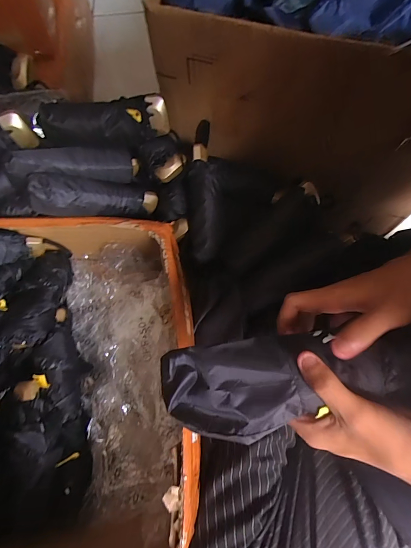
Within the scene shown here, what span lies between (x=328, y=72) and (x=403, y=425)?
338 millimetres

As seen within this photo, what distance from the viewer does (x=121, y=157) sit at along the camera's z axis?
0.44 metres

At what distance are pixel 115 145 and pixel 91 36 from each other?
2.101 feet

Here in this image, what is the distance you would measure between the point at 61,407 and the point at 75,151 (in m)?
0.36

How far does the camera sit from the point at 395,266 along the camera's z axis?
0.856 feet

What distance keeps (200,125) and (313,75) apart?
0.17 meters

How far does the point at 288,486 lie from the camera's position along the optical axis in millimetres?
375

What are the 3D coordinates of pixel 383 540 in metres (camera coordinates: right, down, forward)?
(0.195, 0.292, 0.335)

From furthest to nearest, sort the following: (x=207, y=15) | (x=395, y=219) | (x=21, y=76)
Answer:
(x=395, y=219) → (x=21, y=76) → (x=207, y=15)

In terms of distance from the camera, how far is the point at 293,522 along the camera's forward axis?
34.6cm

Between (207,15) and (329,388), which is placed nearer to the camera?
(329,388)

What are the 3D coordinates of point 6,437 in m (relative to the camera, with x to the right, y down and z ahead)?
(-0.252, 0.206, 0.386)

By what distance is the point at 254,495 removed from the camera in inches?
14.09

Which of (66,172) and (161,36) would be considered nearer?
(161,36)

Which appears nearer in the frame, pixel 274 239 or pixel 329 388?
pixel 329 388

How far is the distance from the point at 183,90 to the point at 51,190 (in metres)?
0.22

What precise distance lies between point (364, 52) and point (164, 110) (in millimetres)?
240

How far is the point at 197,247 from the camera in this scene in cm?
44.5

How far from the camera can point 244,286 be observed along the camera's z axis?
0.43 meters

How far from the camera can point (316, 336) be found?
258 mm

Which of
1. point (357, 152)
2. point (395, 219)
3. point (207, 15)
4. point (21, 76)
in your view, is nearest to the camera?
point (207, 15)

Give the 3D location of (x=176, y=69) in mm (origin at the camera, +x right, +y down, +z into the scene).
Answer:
(-37, -261, 390)

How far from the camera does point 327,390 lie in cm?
21.6
